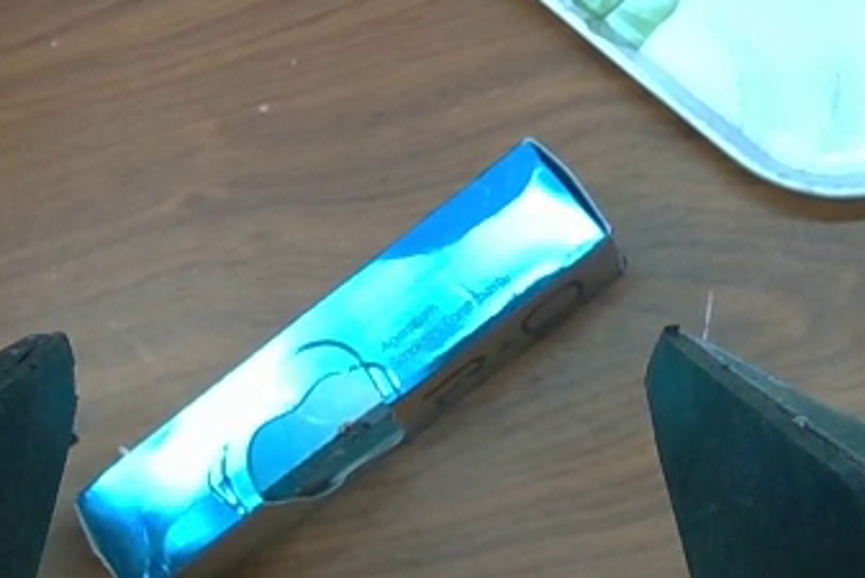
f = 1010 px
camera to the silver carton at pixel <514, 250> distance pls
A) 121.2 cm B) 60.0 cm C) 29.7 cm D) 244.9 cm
C
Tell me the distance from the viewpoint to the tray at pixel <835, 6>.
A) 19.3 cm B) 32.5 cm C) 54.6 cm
B
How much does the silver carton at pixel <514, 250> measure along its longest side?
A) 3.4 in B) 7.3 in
B
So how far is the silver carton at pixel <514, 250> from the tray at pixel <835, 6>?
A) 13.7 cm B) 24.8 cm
A
